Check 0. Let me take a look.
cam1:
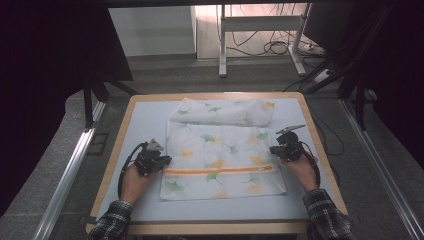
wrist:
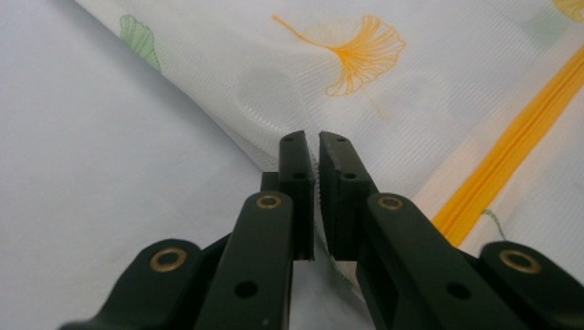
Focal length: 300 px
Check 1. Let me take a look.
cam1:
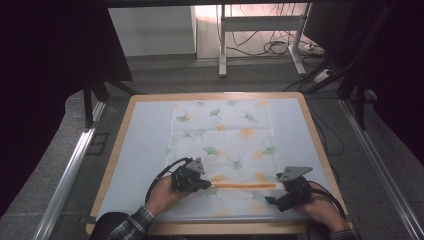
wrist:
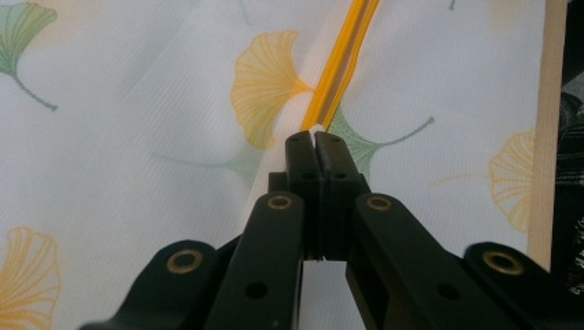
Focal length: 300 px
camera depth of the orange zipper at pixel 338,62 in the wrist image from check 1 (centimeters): 14
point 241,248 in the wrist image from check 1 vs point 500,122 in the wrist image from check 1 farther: point 500,122 in the wrist image from check 1
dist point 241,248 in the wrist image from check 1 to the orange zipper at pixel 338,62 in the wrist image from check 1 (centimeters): 11
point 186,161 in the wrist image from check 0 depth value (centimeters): 12
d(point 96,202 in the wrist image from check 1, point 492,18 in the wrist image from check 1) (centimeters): 21
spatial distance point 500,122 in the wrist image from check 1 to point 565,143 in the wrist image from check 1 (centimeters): 12
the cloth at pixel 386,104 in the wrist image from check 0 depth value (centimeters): 12
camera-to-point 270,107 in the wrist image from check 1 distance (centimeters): 13
